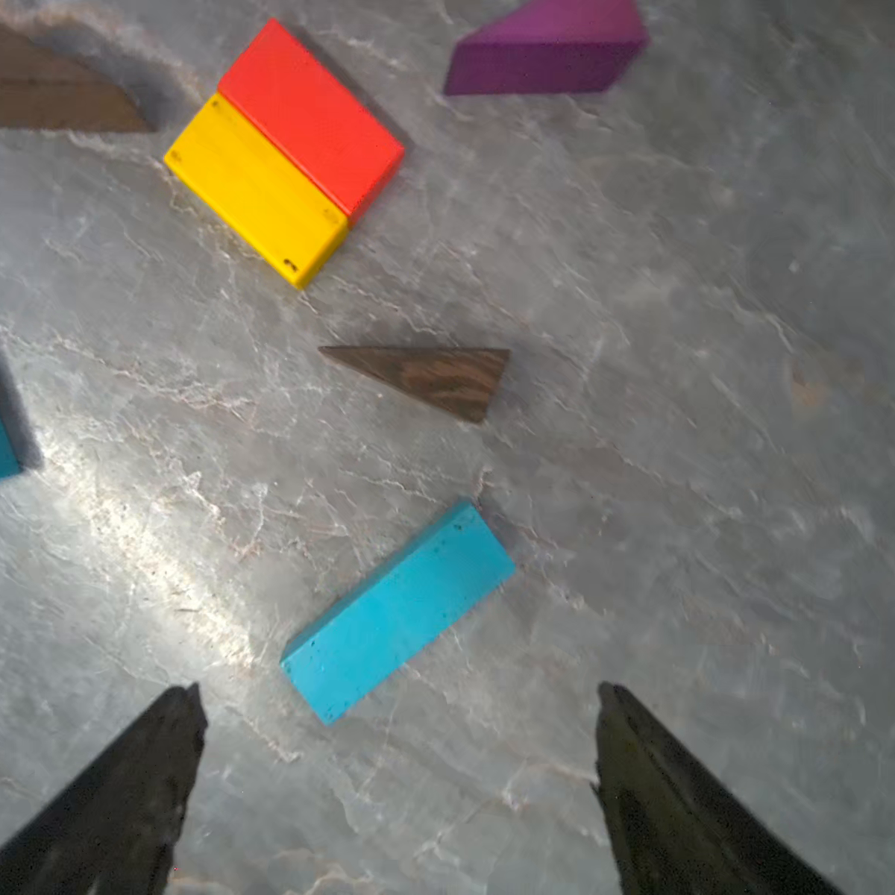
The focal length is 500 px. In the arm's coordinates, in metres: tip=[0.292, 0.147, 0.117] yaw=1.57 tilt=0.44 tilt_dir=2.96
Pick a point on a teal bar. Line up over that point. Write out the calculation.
Teal bar: at (423, 588)
Going straight down, the gripper lands at: (367, 572)
Offset right in the image ≈ 0.021 m
Offset up in the image ≈ -0.004 m
Image right, in the arm's axes = (cos(yaw), sin(yaw)) = (cos(1.57), sin(1.57)) = (0.001, 1.000)
Image up, in the arm's axes = (-sin(yaw), cos(yaw)) = (-1.000, 0.001)
Move = offset right × image right + offset up × image up = 0.021 × (0.001, 1.000) + (-0.004) × (-1.000, 0.001) = (0.004, 0.021) m
Target = tip + move = (0.292, 0.147) + (0.004, 0.021) = (0.296, 0.168) m
Distance to move = √(0.004² + 0.021²) = 0.021 m
Lined up to begin with (within 0.02 m)? 0.021 ≥ 0.02, so no
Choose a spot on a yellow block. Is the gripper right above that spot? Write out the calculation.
Yellow block: at (224, 159)
Going straight down, the gripper lands at: (367, 572)
Offset right in the image ≈ -0.050 m
Offset up in the image ≈ 0.137 m
Image right, in the arm's axes = (cos(yaw), sin(yaw)) = (cos(1.57), sin(1.57)) = (0.001, 1.000)
Image up, in the arm's axes = (-sin(yaw), cos(yaw)) = (-1.000, 0.001)
Move = offset right × image right + offset up × image up = -0.050 × (0.001, 1.000) + 0.137 × (-1.000, 0.001) = (-0.137, -0.050) m
Target = tip + move = (0.292, 0.147) + (-0.137, -0.050) = (0.155, 0.097) m
Distance to move = √((-0.137)² + (-0.050)²) = 0.146 m
Lined up (within 0.02 m)? 0.146 ≥ 0.02, so no
